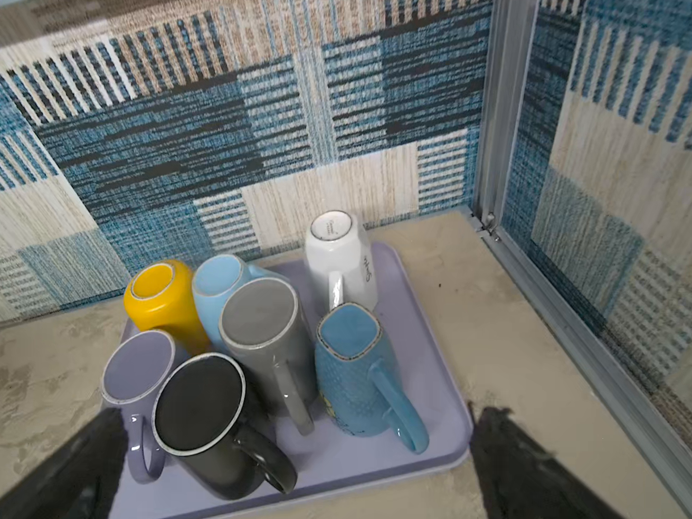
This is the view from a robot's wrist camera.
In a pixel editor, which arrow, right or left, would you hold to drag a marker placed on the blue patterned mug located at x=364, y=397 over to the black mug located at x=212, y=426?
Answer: left
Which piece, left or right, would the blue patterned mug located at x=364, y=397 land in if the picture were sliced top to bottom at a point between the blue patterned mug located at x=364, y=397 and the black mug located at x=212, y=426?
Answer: right
